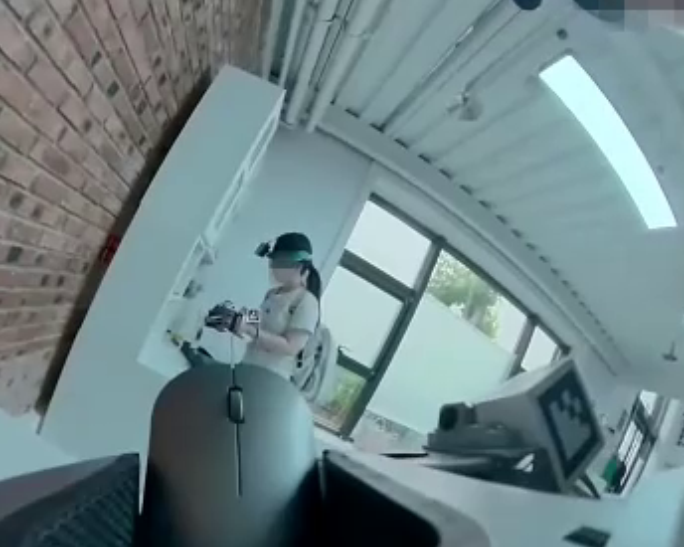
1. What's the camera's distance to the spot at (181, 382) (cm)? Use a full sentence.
Along the camera's viewing axis, the spot at (181, 382) is 9.9 centimetres out.
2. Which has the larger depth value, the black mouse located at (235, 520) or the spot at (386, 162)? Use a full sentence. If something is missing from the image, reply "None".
For the black mouse located at (235, 520) versus the spot at (386, 162), the deeper object is the spot at (386, 162).
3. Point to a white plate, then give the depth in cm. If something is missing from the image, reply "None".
None
